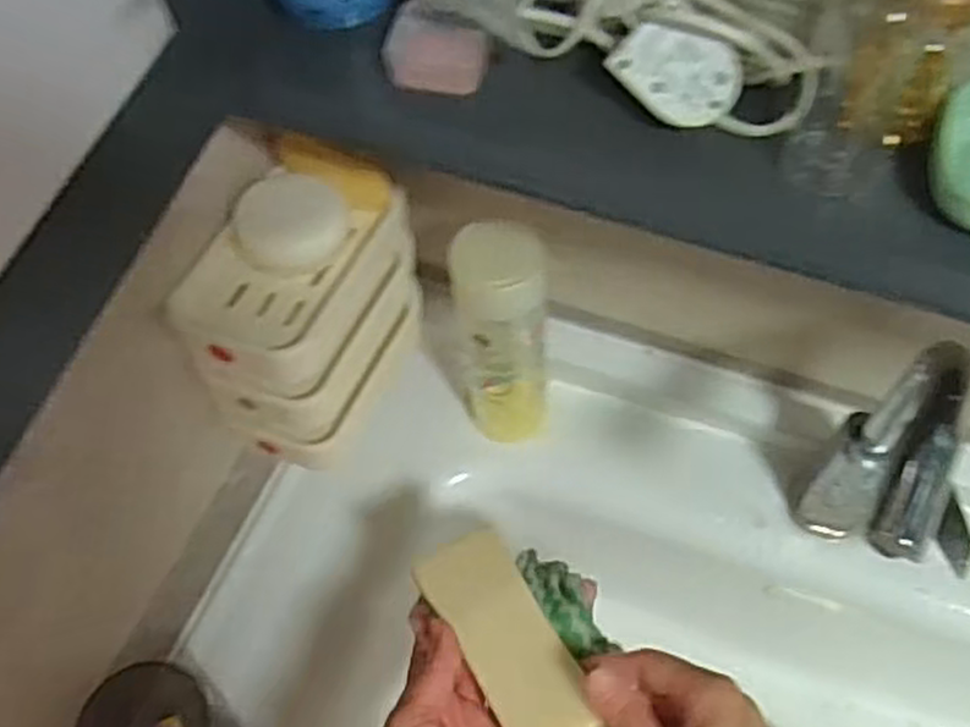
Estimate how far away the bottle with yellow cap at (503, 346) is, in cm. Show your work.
Edges: (497, 220), (496, 442)
Real size ≈ 15.3 cm
Apparent size = √((497 − 496)² + (442 − 220)²) = 222 px
Focal length ≈ 910 px
Distance = focal length × real size ÷ apparent size = 910 × 15.3 ÷ 222 = 62.7 cm
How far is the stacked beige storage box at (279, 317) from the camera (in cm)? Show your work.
Edges: (388, 176), (224, 414)
Real size ≈ 17.8 cm
Apparent size = √((388 − 224)² + (414 − 176)²) = 289 px
Distance = focal length × real size ÷ apparent size = 910 × 17.8 ÷ 289 = 56.0 cm
